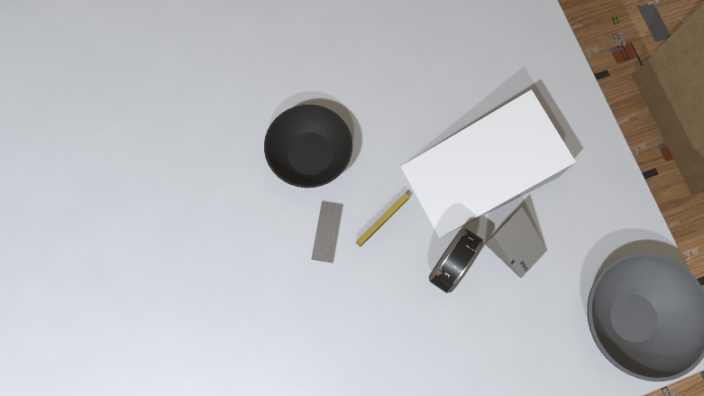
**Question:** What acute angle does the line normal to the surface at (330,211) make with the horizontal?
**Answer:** About 90°.

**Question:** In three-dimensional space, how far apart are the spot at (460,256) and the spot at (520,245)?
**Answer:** About 0.114 m.

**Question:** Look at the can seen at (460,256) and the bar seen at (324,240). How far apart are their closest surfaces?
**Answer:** About 0.133 m.

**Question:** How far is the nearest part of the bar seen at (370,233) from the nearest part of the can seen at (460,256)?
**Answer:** About 0.084 m.

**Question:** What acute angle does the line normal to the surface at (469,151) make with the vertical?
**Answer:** About 19°.

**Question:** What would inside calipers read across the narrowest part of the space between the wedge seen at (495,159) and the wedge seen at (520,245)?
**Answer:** About 0.019 m.

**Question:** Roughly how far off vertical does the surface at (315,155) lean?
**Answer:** About 90°.

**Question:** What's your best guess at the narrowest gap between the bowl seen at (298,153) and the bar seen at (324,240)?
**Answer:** About 0.027 m.

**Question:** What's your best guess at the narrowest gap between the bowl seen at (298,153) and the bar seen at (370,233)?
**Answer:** About 0.080 m.

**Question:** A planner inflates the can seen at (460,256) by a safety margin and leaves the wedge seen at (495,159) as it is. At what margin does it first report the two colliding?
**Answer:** About 0.016 m.

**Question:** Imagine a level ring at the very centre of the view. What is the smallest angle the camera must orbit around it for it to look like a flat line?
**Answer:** About 75°.

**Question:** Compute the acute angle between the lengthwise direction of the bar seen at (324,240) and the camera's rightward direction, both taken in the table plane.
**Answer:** About 81°.

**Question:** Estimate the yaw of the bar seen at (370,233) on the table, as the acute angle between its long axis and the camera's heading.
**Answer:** About 46°.

